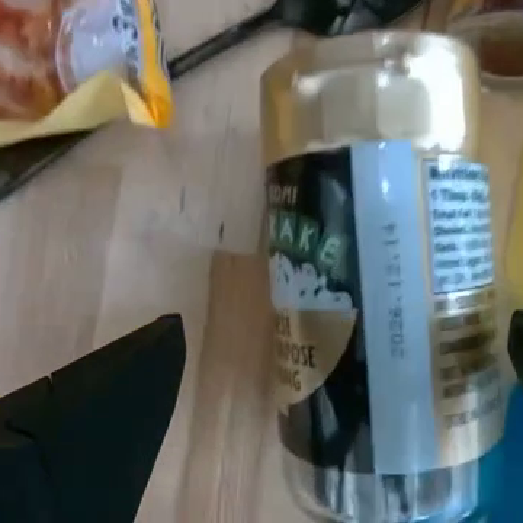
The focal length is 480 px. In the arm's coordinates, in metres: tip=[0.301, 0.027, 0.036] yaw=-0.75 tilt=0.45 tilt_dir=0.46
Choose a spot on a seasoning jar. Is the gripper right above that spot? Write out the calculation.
Seasoning jar: at (384, 249)
Spot straight below the gripper: (359, 338)
Offset right in the image ≈ 0.002 m
Offset up in the image ≈ 0.020 m
Image right, in the arm's axes = (cos(yaw), sin(yaw)) = (cos(-0.75), sin(-0.75)) = (0.732, -0.682)
Image up, in the arm's axes = (-sin(yaw), cos(yaw)) = (0.682, 0.732)
Move = offset right × image right + offset up × image up = 0.002 × (0.732, -0.682) + 0.020 × (0.682, 0.732) = (0.015, 0.013) m
New position = tip + move = (0.301, 0.027) + (0.015, 0.013) = (0.316, 0.040) m
Distance to move = √(0.015² + 0.013²) = 0.01985 m
Lined up (within 0.02 m)? 0.01985 < 0.02, so yes
